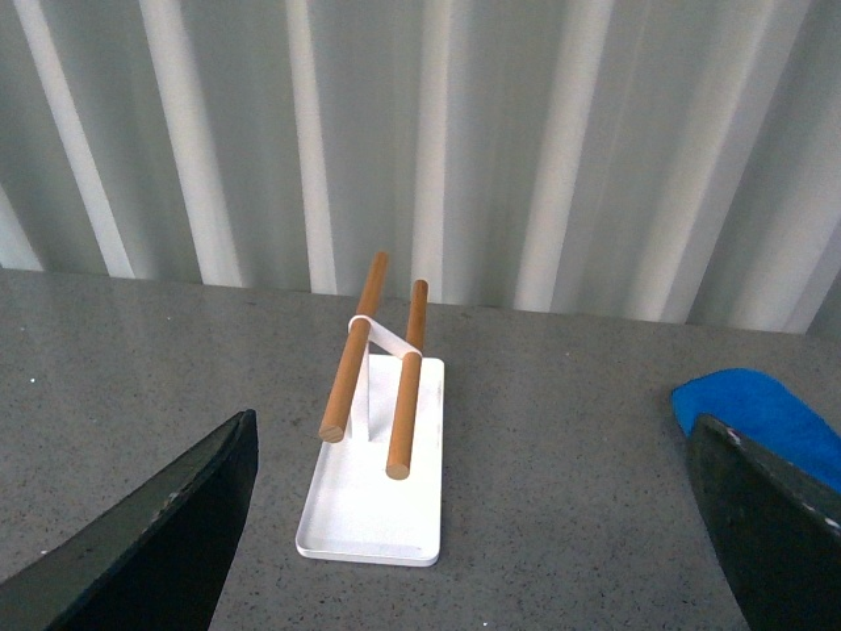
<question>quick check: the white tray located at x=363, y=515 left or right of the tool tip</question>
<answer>Left</answer>
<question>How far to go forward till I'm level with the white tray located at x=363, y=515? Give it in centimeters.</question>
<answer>Approx. 20.7 cm</answer>
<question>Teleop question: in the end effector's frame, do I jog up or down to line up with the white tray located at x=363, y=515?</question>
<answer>Down</answer>
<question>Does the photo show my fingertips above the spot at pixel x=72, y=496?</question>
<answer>Yes</answer>
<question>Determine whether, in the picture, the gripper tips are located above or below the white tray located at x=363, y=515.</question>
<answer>Above</answer>
